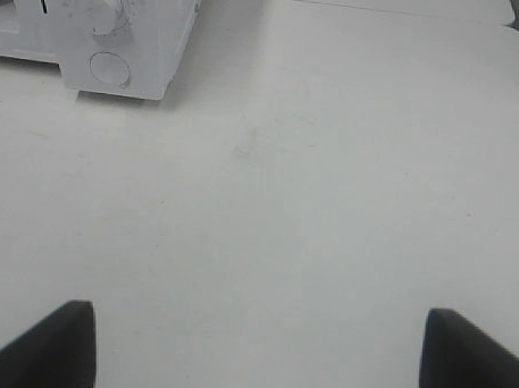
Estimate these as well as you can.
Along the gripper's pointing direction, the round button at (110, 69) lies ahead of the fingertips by 405 millimeters.
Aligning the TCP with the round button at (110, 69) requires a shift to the left.
